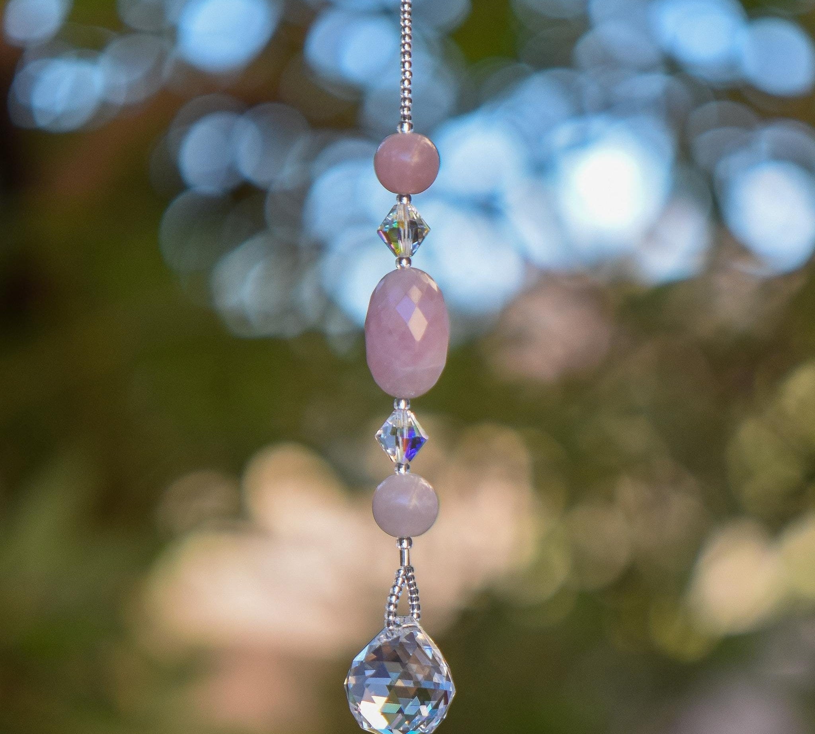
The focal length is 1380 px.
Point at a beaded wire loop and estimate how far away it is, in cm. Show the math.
Pixel: (401, 585)
Endpoints: (392, 629), (408, 537)
Size in the image = √((408 - 392)² + (629 - 537)²) = 93 px
Physical size ≈ 1.4 cm
Distance from the camera = focal length × physical size / size in the image = 1380 × 1.4 / 93 = 20.8 cm
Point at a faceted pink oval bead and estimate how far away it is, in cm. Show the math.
Pixel: (406, 333)
Endpoints: (406, 396), (408, 267)
Size in the image = √((408 - 406)² + (396 - 267)²) = 129 px
Physical size ≈ 2.0 cm
Distance from the camera = focal length × physical size / size in the image = 1380 × 2.0 / 129 = 21.4 cm
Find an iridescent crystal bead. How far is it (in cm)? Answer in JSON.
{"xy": [403, 230], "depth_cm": 21.5}
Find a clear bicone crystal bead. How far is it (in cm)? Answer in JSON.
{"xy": [401, 436], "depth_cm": 21.5}
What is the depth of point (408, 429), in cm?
21.5
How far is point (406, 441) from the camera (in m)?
0.21
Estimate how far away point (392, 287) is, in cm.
21.5
